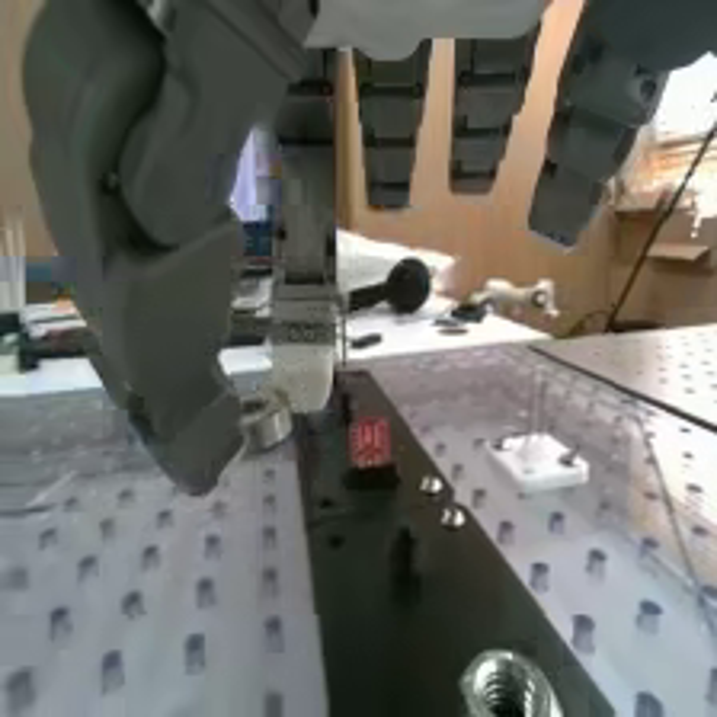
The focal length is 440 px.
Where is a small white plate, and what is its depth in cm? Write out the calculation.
Pixel: (539, 462)
Edge pixels: (499, 465), (581, 455)
Size in pixels = √((581 − 499)² + (465 − 455)²) = 83 px
Physical size ≈ 4.3 cm
Depth = focal length × physical size / size in pixels = 440 × 4.3 / 83 = 22.8 cm
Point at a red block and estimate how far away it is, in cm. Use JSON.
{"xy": [372, 443], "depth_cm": 21.3}
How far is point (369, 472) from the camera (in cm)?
20.8
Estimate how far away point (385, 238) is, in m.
2.582
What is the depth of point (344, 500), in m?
0.196
